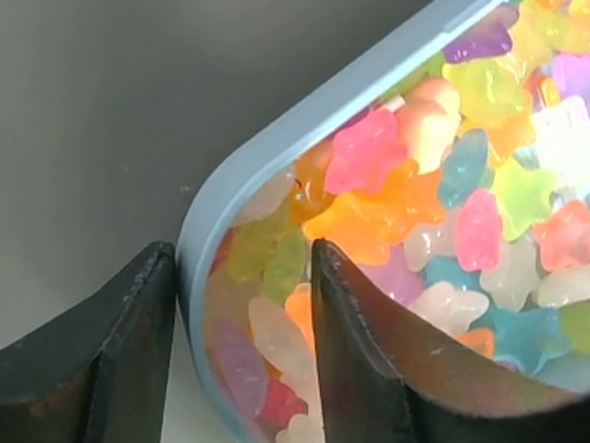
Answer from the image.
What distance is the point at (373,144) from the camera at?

15.4 cm.

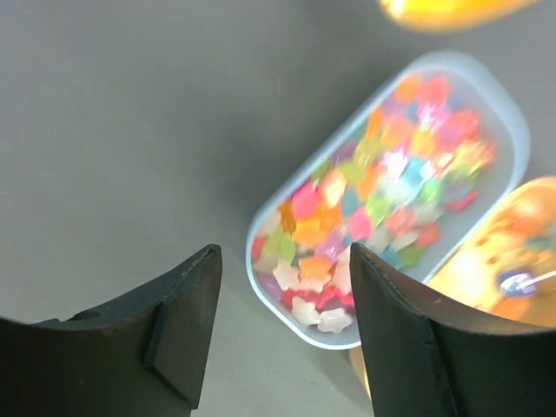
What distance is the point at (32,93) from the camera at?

20.8 cm.

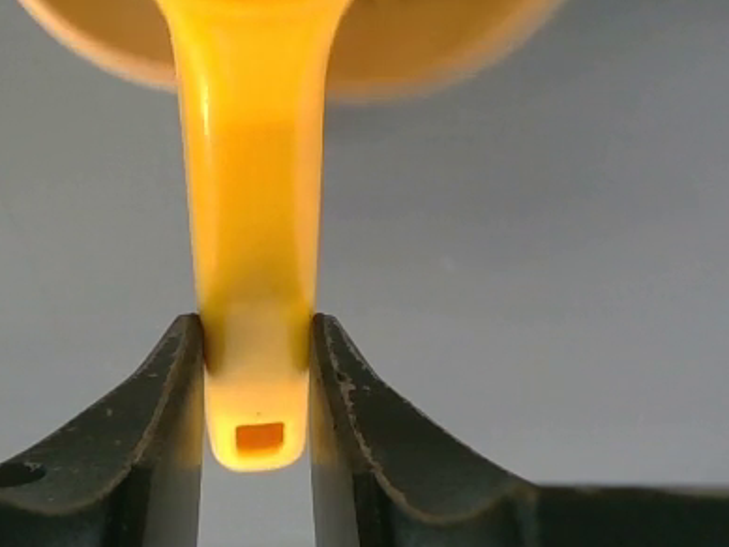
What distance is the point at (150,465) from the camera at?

7.6 cm.

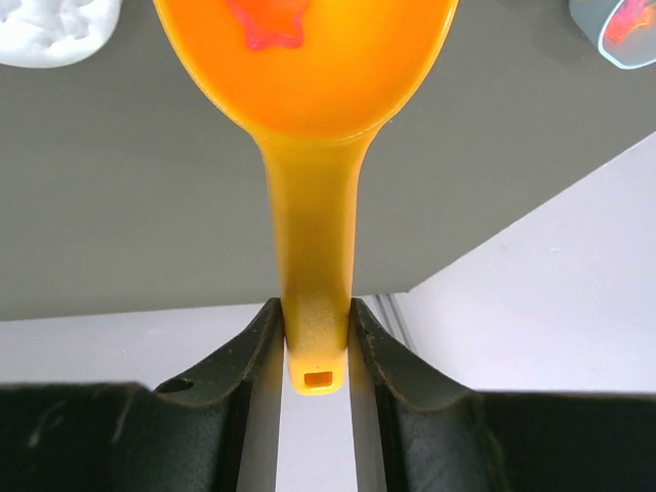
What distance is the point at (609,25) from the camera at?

26.3 cm.

